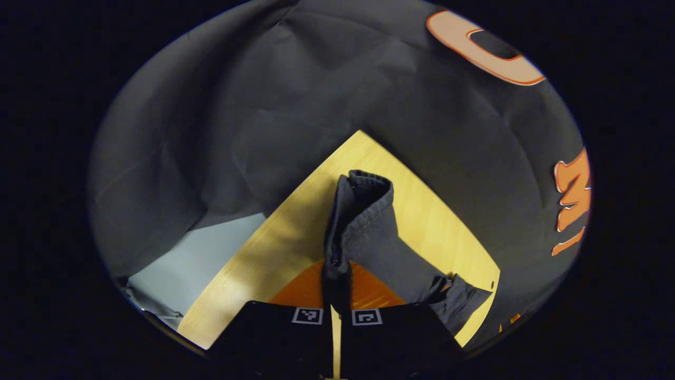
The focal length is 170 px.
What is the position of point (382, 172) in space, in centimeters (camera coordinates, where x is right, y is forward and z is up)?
(9.7, 34.5, 4.8)

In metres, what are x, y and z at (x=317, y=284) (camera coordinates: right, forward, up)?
(-0.012, 0.092, -0.065)

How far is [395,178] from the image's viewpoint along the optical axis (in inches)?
13.99

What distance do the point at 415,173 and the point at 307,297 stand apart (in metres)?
0.424

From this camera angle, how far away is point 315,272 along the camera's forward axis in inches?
4.32

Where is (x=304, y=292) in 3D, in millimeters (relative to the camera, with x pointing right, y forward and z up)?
(-19, 80, -65)

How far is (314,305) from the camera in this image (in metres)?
0.068

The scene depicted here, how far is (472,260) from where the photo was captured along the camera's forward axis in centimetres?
33.2

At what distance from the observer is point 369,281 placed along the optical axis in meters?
0.098

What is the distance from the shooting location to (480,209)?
1.084 ft

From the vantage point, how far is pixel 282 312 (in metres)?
0.058

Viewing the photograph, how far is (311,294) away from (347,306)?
0.069ft

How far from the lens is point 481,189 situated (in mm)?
310

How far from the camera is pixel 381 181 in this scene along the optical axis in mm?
186
